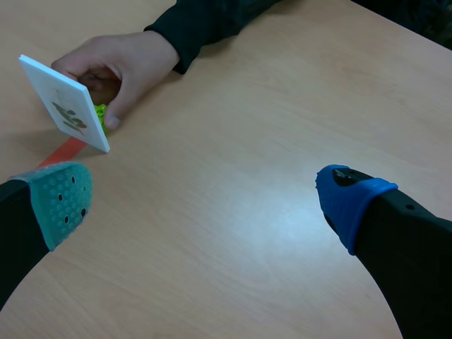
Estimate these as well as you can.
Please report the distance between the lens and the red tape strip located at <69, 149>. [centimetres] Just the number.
30.3
